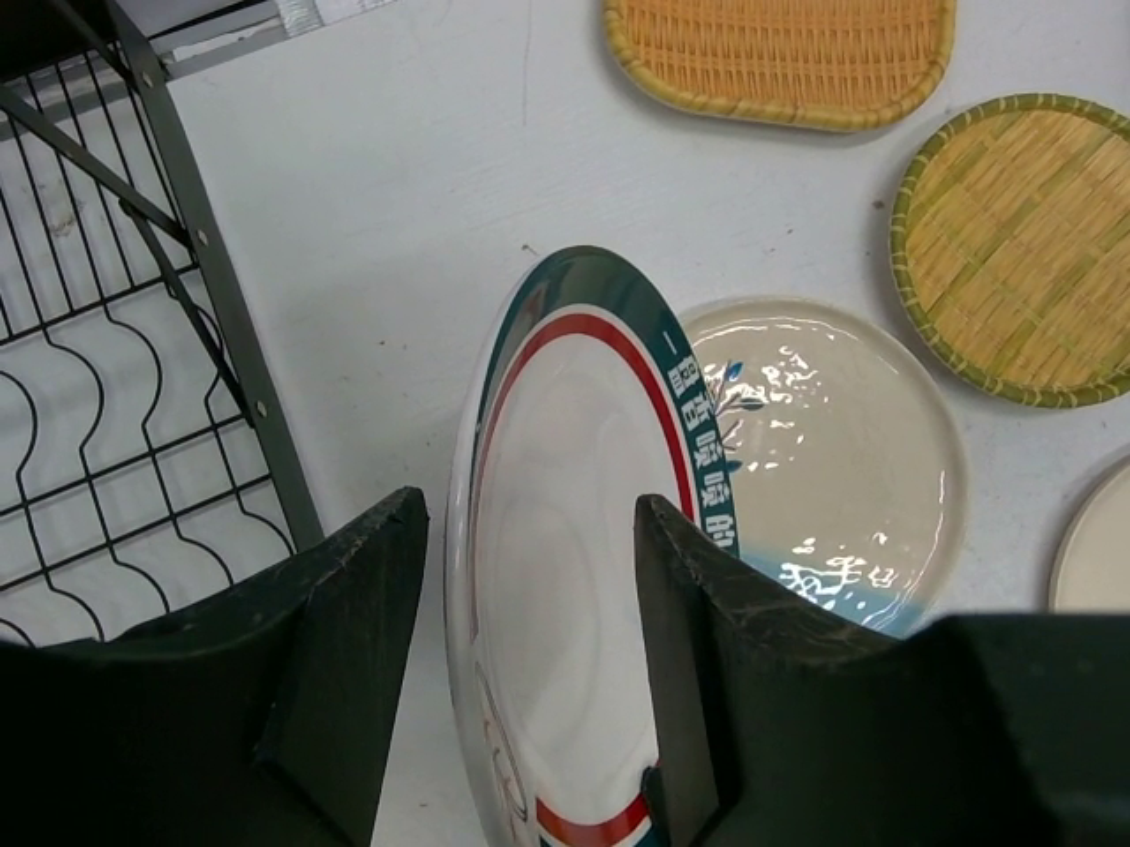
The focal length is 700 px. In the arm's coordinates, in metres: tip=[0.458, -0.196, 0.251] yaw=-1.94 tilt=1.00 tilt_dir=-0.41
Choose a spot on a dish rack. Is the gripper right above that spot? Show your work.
Dish rack: pixel (154, 486)
Where the gripper would land: (525, 508)
Offset right in the image ≈ -0.199 m
Offset up in the image ≈ 0.012 m
Image right, in the arm's axes = (cos(yaw), sin(yaw)) = (cos(-1.94), sin(-1.94)) = (-0.361, -0.933)
Image up, in the arm's axes = (-sin(yaw), cos(yaw)) = (0.933, -0.361)
Move = offset right × image right + offset up × image up = -0.199 × (-0.361, -0.933) + 0.012 × (0.933, -0.361) = (0.083, 0.181) m
New position = tip + move = (0.458, -0.196) + (0.083, 0.181) = (0.541, -0.015) m
Length of the move = √(0.083² + 0.181²) = 0.199 m
Lined up (within 0.02 m)? 0.199 ≥ 0.02, so no
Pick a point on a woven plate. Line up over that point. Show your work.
Woven plate: pixel (850, 66)
Where the gripper would land: (525, 508)
Offset right in the image ≈ 0.186 m
Offset up in the image ≈ 0.252 m
Image right, in the arm's axes = (cos(yaw), sin(yaw)) = (cos(-1.94), sin(-1.94)) = (-0.361, -0.933)
Image up, in the arm's axes = (-sin(yaw), cos(yaw)) = (0.933, -0.361)
Move = offset right × image right + offset up × image up = 0.186 × (-0.361, -0.933) + 0.252 × (0.933, -0.361) = (0.168, -0.265) m
New position = tip + move = (0.458, -0.196) + (0.168, -0.265) = (0.626, -0.461) m
Length of the move = √(0.168² + (-0.265)²) = 0.314 m
Lined up to begin with (within 0.02 m)? 0.314 ≥ 0.02, so no
